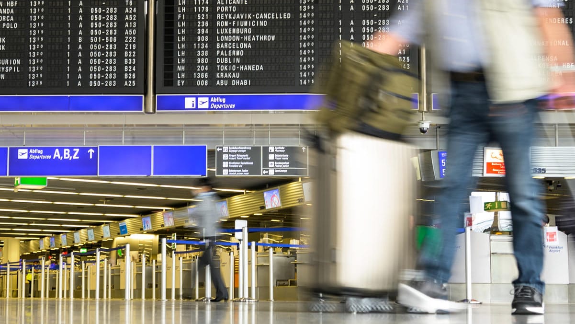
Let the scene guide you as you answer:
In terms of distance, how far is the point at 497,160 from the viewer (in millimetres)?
11602

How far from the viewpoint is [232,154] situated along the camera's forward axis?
1045cm

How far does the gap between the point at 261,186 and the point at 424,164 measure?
280 inches

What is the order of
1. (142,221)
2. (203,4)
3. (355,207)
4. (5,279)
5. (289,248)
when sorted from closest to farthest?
(355,207), (203,4), (289,248), (142,221), (5,279)

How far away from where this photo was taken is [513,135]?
103 inches

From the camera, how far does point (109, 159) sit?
10.3 meters

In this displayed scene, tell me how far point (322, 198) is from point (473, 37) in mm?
836

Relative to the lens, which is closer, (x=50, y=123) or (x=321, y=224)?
(x=321, y=224)

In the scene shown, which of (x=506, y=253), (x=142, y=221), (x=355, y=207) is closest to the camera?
(x=355, y=207)

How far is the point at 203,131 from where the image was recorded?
11326 millimetres

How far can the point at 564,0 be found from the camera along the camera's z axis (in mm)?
8887

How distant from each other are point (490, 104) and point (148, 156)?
8011 millimetres

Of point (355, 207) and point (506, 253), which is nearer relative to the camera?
point (355, 207)

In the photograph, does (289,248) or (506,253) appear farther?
(289,248)

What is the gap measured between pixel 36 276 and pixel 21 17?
1949 cm

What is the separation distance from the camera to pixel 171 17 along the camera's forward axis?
900 cm

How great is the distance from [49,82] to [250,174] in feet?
9.14

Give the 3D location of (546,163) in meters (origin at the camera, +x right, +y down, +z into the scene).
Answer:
(3.65, 0.02, 11.44)

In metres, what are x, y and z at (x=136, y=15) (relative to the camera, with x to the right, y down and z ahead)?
(-1.67, -1.62, 8.97)

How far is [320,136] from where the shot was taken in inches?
123

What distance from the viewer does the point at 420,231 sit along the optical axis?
3.36 meters

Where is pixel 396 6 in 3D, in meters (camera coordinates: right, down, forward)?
(1.20, -1.70, 8.93)

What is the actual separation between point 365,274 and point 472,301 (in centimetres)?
724
